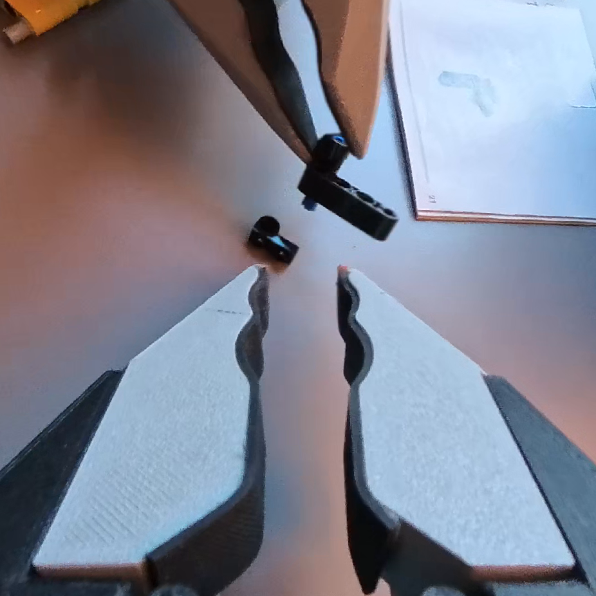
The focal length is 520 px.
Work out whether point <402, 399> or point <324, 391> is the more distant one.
point <324, 391>
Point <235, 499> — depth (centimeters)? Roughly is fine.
7 centimetres
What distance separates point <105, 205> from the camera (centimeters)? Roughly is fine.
16 centimetres
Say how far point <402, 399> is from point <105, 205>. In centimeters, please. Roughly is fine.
12 centimetres
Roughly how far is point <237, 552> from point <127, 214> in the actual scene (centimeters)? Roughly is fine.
12 centimetres
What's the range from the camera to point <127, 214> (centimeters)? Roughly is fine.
17 centimetres
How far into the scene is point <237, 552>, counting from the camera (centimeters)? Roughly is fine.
7 centimetres
